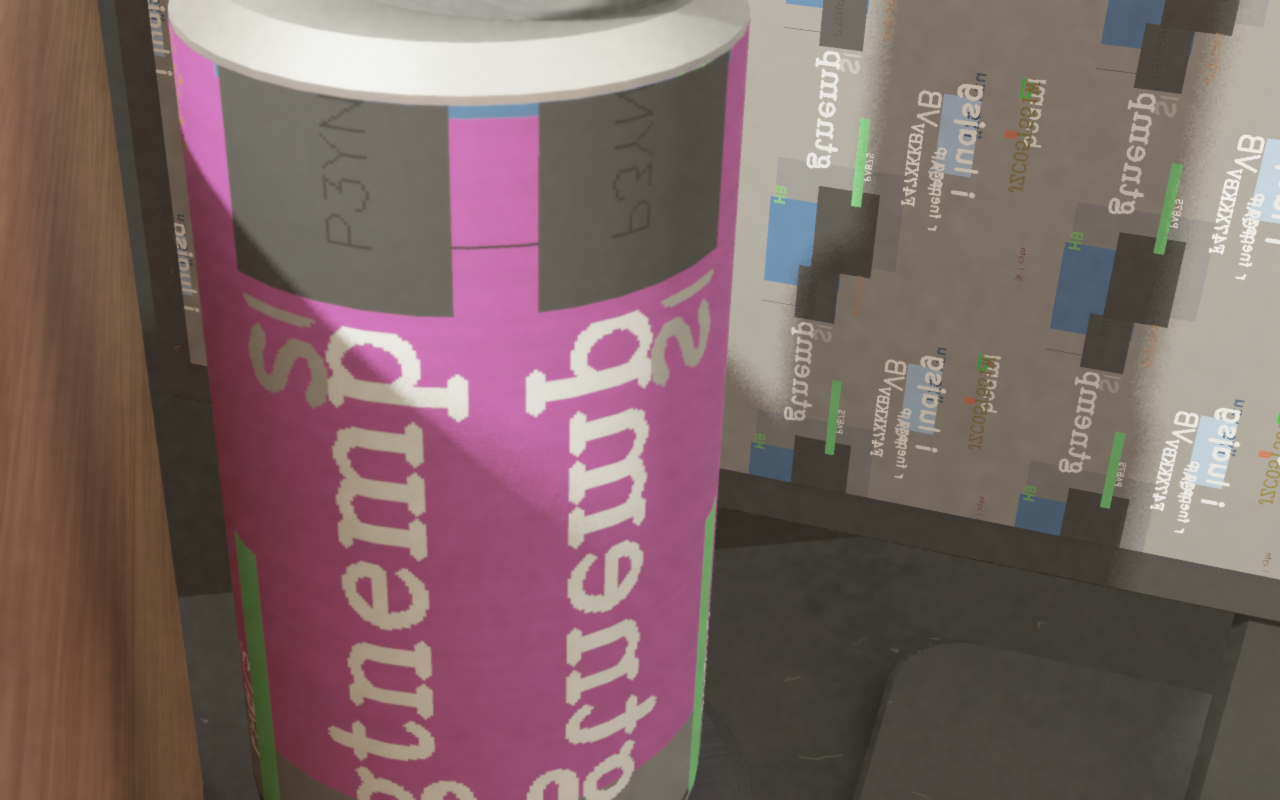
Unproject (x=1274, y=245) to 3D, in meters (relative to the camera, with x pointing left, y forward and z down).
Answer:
(-0.122, 0.323, -0.030)

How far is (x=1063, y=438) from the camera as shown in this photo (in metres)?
0.357

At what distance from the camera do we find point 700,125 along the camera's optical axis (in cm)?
18.2

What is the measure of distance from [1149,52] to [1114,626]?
0.835 ft

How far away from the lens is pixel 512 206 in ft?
0.565

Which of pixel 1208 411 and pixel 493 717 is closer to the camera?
pixel 493 717

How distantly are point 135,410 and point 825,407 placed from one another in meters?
0.146

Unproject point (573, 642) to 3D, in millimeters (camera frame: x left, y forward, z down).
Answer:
(8, 204, 30)

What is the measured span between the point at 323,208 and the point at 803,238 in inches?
7.55

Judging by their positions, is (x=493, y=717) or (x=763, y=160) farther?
(x=763, y=160)

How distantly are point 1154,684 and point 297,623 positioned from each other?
1.116 ft

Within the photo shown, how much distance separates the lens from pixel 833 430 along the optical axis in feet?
1.225

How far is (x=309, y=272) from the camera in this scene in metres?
0.178

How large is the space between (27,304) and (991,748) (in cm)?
34.2

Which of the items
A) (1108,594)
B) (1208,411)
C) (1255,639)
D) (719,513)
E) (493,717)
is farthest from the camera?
(719,513)

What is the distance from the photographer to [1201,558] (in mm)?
361

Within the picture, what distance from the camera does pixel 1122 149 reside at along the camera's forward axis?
0.323 meters

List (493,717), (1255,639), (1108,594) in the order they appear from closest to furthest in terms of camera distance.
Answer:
(493,717) → (1255,639) → (1108,594)

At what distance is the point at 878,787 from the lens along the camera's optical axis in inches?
17.46

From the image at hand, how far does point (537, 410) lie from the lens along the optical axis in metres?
0.185

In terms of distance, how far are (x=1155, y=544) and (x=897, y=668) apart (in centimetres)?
13.8

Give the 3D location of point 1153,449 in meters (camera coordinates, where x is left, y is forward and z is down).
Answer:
(-0.108, 0.352, 0.010)

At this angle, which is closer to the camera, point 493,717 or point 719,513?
point 493,717
